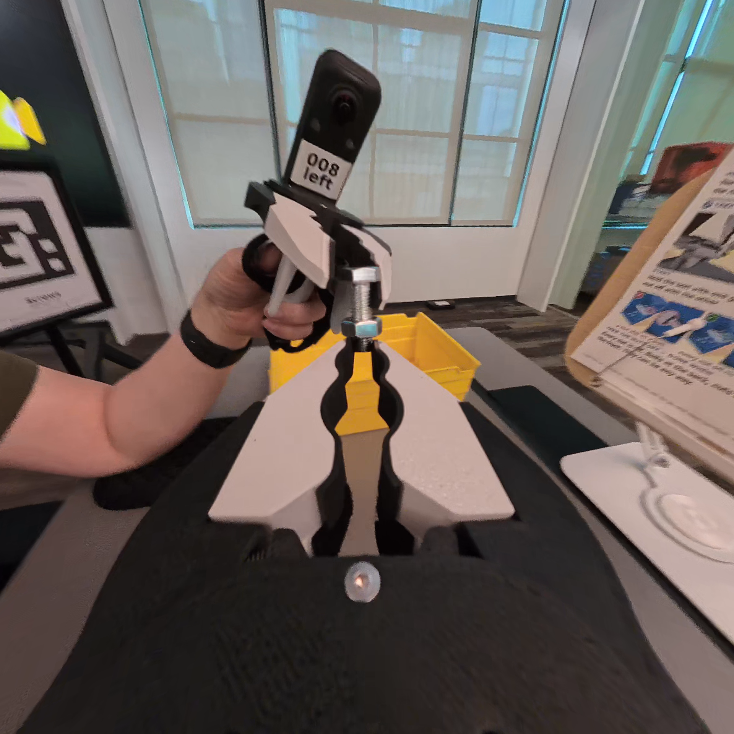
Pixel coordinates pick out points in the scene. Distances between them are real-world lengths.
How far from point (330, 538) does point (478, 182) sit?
3.328 m

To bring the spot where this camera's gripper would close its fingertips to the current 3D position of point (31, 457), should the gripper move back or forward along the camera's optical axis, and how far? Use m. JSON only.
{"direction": "forward", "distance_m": 0.152}

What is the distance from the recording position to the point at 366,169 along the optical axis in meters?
2.573

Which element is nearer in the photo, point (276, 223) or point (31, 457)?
point (276, 223)

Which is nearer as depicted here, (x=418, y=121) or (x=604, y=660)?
(x=604, y=660)

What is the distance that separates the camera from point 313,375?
0.351ft

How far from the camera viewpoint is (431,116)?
98.56 inches

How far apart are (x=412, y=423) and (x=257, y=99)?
295.3 centimetres

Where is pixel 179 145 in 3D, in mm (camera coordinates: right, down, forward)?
(-1335, -1584, 2197)

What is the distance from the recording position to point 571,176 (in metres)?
2.684

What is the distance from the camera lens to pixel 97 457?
343 millimetres

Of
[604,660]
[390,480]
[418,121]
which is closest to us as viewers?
[604,660]

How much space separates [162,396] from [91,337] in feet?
4.484

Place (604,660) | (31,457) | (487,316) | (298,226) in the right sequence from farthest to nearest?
(487,316) > (31,457) > (298,226) > (604,660)

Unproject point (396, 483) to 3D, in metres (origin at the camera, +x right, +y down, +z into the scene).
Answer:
(0.007, 0.027, 0.071)

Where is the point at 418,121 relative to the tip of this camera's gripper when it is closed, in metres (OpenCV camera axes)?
(0.422, -1.981, 2.347)

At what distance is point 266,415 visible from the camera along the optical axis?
9.0 centimetres

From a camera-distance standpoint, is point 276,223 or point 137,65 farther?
point 137,65

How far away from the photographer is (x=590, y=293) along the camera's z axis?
332.2 centimetres

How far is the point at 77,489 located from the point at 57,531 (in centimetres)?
5.6

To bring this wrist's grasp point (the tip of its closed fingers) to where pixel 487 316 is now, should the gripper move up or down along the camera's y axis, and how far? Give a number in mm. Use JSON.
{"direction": "up", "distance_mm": 479}

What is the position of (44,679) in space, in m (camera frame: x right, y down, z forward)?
(-0.234, 0.227, 0.223)

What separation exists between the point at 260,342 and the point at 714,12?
4.753 metres

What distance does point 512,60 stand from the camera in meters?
2.458

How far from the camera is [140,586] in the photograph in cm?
5.3

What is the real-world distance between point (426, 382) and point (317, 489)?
0.051m

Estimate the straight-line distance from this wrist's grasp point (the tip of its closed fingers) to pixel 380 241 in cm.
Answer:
9.5
